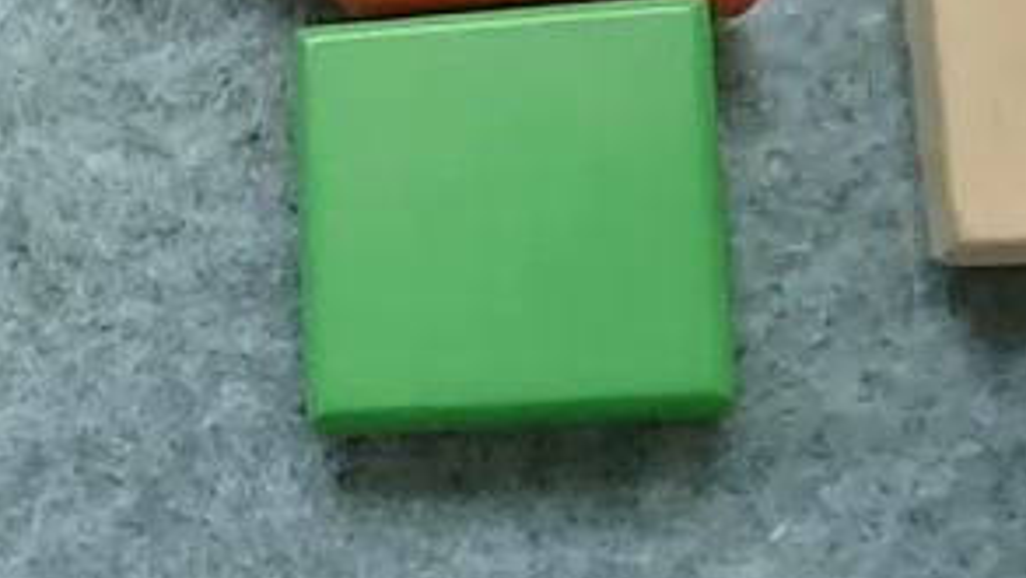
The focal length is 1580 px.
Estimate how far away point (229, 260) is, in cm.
14.4
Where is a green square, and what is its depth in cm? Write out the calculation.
Position in the image: (513, 197)
Opposite edges: (303, 226), (723, 204)
Apparent size = √((723 - 303)² + (226 - 204)²) = 421 px
Physical size ≈ 3.4 cm
Depth = focal length × physical size / apparent size = 1580 × 3.4 / 421 = 12.8 cm
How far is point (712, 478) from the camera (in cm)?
13.5
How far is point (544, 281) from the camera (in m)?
0.13
